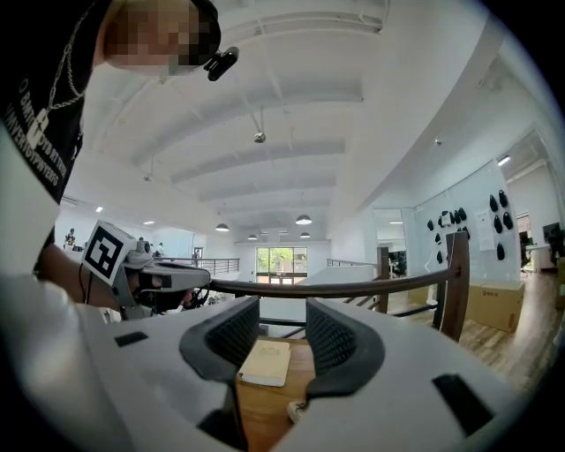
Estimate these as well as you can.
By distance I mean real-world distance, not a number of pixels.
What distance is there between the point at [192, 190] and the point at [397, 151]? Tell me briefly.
Around 5.69 metres.
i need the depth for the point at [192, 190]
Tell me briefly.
Maybe 4.34 metres.
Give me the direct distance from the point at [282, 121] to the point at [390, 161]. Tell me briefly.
Looks like 2.06 metres.
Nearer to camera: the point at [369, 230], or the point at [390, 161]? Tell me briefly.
It's the point at [390, 161].
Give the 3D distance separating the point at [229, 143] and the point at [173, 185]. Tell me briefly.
Roughly 3.02 metres in a straight line.
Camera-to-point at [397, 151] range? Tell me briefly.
That's 1.07 metres.
